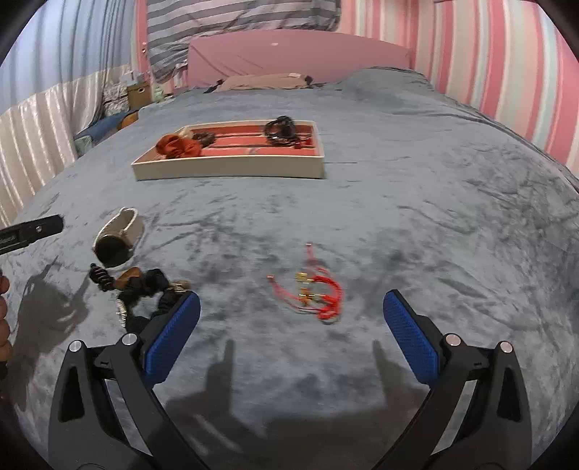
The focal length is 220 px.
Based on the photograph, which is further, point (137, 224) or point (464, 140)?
point (464, 140)

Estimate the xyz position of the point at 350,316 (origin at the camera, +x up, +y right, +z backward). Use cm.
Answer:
(-6.9, 4.9, -16.6)

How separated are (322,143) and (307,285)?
35.9 centimetres

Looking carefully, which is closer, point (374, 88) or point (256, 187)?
point (256, 187)

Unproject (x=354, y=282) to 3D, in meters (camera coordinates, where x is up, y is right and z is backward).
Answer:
(-0.047, 0.058, -0.191)

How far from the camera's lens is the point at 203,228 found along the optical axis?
232mm

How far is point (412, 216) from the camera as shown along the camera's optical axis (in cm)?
25.7

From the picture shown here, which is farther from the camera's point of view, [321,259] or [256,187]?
[256,187]

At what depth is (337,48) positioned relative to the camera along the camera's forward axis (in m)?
1.39

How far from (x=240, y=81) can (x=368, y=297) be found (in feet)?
5.83

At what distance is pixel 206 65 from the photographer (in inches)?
57.90

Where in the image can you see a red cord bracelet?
[318,289]

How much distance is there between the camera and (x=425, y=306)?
16.8cm

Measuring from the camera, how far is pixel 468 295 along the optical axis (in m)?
0.17

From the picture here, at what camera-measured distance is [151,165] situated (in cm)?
31.0

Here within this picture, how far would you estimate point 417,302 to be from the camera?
0.17m

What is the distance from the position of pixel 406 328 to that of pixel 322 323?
9.0cm

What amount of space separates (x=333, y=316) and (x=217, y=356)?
0.09 metres
